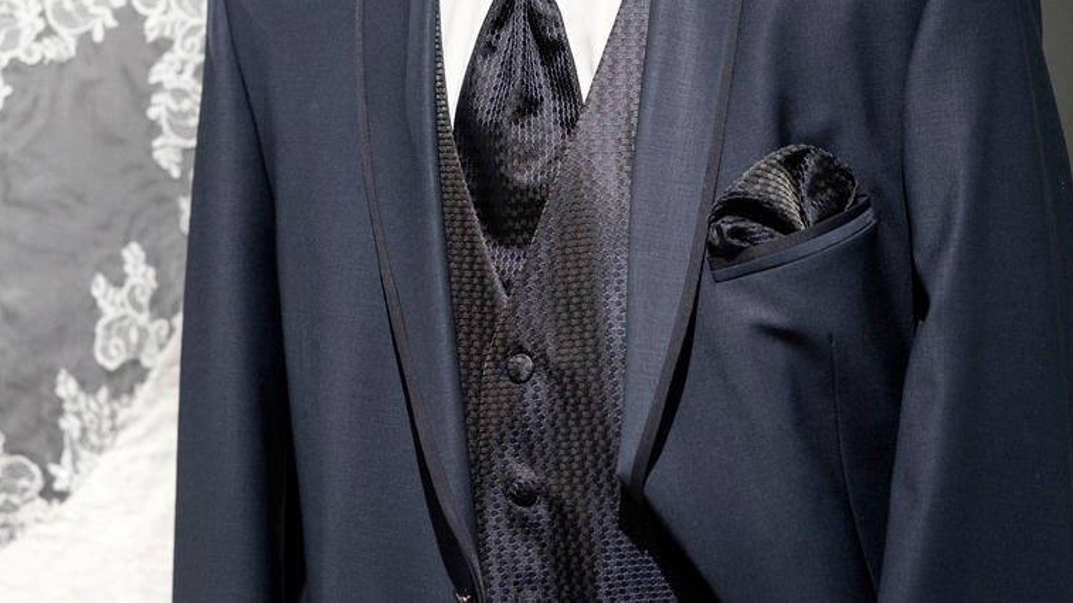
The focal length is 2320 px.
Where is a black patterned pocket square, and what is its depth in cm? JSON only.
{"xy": [778, 200], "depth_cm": 132.6}
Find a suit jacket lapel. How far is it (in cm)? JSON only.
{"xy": [682, 101], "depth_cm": 136.4}
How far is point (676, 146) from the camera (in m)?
1.359
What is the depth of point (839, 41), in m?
1.356
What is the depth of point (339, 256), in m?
1.469
